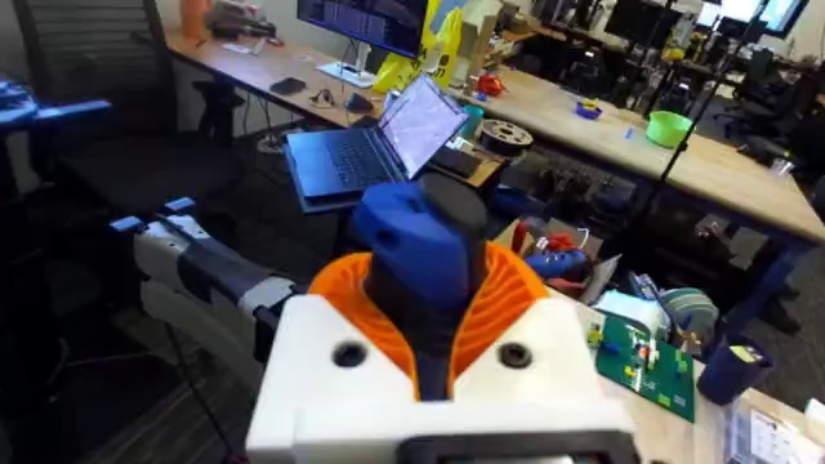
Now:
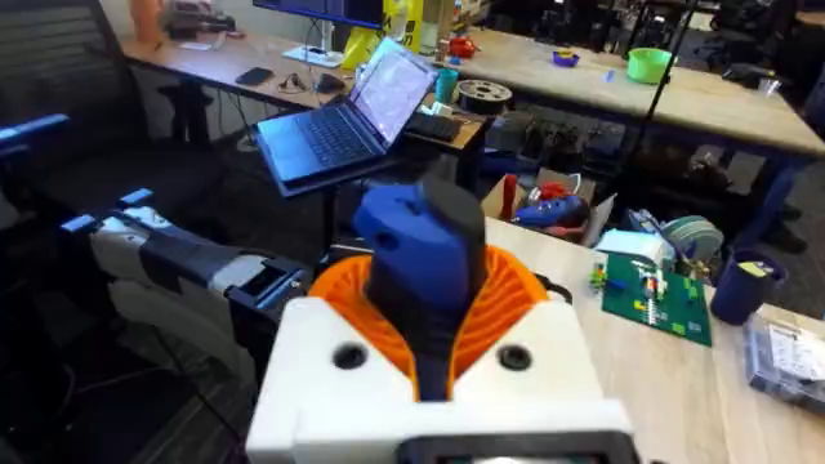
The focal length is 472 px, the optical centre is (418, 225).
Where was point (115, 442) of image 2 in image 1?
[96, 422]
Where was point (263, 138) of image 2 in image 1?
[291, 150]
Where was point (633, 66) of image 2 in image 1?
[653, 127]
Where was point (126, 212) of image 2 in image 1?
[170, 218]
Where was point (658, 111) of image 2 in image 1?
[671, 175]
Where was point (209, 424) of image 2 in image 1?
[192, 415]
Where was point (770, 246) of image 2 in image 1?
[764, 323]
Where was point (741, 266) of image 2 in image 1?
[732, 348]
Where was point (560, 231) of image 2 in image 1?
[562, 284]
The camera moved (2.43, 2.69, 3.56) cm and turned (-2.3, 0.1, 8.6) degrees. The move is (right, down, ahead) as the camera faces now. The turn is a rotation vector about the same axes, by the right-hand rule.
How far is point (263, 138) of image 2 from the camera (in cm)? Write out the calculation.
Same point in image 1: (291, 150)
Lens distortion: small
Corrected for the turn = (291, 150) rotated by (2.3, -0.1, -8.6) degrees = (278, 151)
Shift in x = 278 - 263 = 15 px
Pixels from centre = 278 - 418 = -140 px
Depth = (focal length × move right - pixels from centre × move ahead) / shift = (472 × 2.43 - (-140) × 3.56) / 15 = (1146.96 - (-498.4)) / 15 = 1645.36 / 15 = 109.7 cm
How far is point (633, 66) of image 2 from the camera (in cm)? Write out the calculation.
Same point in image 1: (653, 127)
Lens distortion: small
Corrected for the turn = (653, 127) rotated by (2.3, -0.1, -8.6) degrees = (636, 73)
Shift in y = 73 - 66 = 7 px, too small to triangulate
Estimated depth ≈ 229.8 cm
